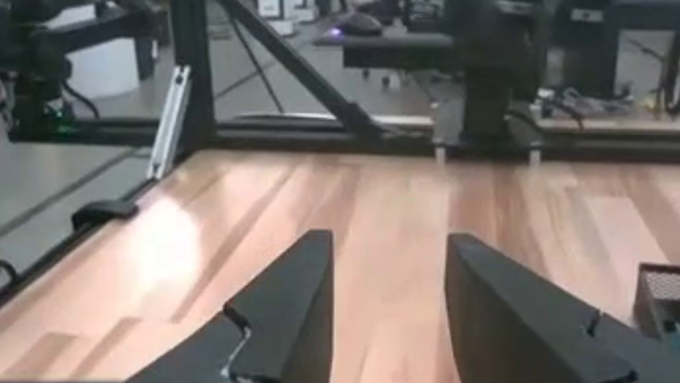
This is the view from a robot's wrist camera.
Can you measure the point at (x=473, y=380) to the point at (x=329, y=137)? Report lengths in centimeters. about 71.0 centimeters
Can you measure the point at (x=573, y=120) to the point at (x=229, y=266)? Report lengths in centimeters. about 51.6 centimeters
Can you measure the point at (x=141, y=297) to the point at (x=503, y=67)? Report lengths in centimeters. about 45.9 centimeters
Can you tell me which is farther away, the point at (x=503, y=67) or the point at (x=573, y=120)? the point at (x=573, y=120)
